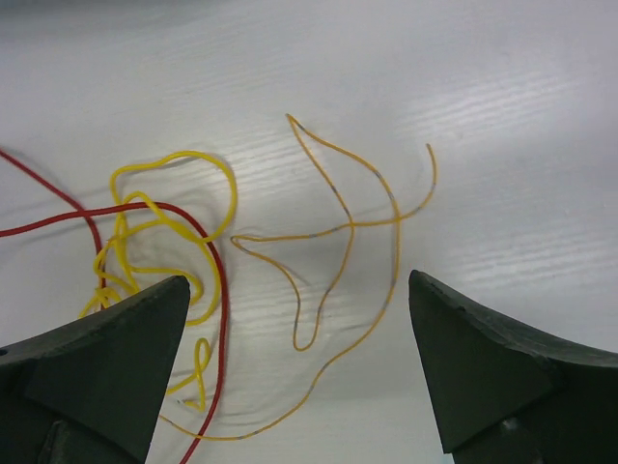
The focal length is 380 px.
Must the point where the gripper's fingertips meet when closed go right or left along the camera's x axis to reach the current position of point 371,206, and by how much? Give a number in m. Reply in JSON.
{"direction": "right", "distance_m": 0.037}

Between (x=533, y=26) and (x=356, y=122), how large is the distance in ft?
0.31

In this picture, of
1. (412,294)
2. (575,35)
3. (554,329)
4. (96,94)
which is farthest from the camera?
(96,94)

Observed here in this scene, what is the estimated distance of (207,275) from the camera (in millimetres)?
223

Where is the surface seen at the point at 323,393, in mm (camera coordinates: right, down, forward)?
(7, 93, 223)

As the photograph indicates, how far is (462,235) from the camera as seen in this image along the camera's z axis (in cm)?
19.7

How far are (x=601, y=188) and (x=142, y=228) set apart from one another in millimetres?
245

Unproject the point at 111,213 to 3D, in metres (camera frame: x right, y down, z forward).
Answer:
(-0.119, -0.013, 0.226)

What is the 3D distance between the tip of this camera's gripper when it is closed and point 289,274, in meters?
0.07

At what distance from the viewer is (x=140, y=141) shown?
217 millimetres

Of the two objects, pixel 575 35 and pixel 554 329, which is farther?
pixel 554 329

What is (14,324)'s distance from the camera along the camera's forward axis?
0.817 feet

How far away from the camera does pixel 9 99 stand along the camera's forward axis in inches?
8.90

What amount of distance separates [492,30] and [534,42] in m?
0.02

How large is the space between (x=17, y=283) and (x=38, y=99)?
4.62 inches

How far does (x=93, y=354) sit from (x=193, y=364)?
0.16m

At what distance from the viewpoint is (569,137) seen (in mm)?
183

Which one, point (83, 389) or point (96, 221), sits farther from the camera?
point (96, 221)

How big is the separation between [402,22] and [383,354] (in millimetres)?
174

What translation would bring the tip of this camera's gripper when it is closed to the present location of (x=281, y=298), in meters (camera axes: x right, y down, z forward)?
(-0.012, 0.017, 0.069)

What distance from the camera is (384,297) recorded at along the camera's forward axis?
0.21 m

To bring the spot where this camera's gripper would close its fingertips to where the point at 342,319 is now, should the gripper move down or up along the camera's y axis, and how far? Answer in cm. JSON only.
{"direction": "down", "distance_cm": 2.8}

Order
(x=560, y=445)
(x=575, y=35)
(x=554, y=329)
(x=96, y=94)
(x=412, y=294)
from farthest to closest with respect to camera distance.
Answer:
(x=96, y=94) > (x=554, y=329) > (x=575, y=35) > (x=412, y=294) > (x=560, y=445)

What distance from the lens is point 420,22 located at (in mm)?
186

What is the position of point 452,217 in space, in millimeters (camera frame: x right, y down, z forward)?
(73, -9, 197)

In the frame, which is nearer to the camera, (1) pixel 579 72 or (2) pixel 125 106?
(1) pixel 579 72

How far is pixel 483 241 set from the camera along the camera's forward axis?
19.6 centimetres
